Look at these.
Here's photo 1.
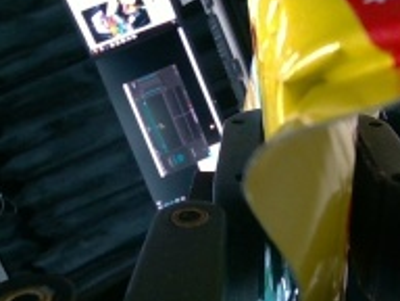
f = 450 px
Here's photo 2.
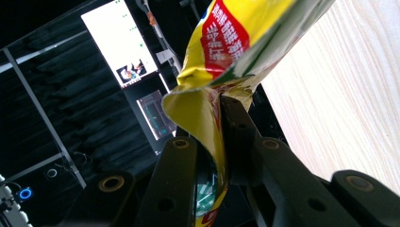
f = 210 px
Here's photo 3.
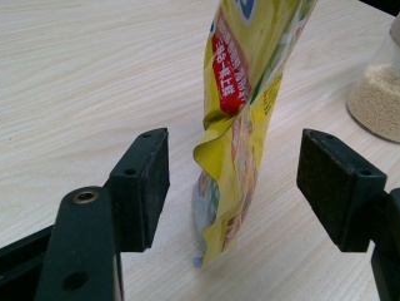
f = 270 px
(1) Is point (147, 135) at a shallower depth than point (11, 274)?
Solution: no
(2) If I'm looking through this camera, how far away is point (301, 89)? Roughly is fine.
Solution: 0.3 m
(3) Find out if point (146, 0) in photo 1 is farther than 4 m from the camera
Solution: no
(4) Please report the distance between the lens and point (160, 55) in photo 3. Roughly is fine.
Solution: 0.3 m
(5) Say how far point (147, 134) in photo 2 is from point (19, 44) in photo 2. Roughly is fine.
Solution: 1.9 m
